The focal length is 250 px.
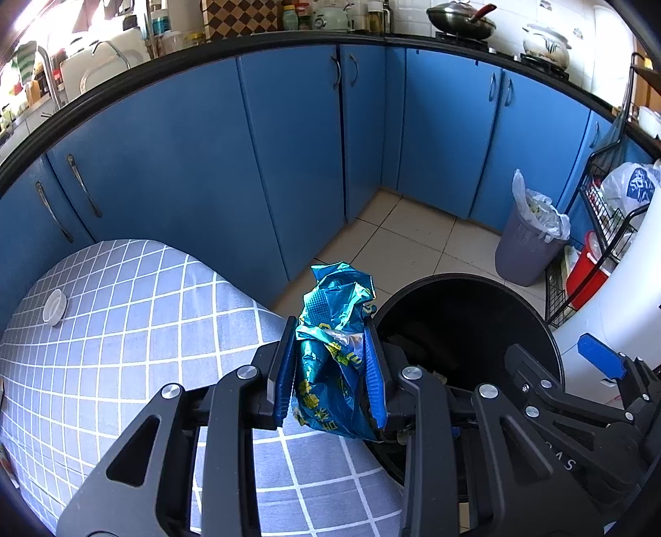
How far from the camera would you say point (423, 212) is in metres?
1.138

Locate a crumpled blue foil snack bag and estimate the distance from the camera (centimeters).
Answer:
[335,331], 10.0 centimeters

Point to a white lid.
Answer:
(55, 306)

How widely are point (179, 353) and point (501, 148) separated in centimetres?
108.5

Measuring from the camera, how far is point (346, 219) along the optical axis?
3.346ft

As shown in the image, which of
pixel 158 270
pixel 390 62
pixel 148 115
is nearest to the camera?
pixel 158 270

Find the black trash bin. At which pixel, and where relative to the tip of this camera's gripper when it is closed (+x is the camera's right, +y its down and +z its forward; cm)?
(537,322), offset (22.0, 2.5, 6.8)

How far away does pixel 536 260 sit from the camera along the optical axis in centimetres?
70.5

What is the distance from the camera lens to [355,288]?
0.112 meters

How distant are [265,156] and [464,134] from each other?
76.3 centimetres

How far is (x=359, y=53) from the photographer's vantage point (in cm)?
60.0

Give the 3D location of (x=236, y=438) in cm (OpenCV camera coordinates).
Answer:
(-2.3, 4.2, 4.9)

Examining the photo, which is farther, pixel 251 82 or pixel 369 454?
pixel 251 82

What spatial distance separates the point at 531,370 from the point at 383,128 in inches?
43.20

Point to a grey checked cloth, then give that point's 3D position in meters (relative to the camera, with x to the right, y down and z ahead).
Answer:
(124, 331), at (-0.148, 0.047, 0.135)

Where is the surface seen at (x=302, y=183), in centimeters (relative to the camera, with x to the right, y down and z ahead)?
(-7.7, -23.2, 69.1)

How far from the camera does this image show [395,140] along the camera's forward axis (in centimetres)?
99.8

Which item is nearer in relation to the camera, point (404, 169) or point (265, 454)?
point (265, 454)

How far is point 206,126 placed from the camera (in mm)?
372

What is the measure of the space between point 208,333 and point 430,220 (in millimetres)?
1134

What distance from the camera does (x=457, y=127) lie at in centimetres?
78.9
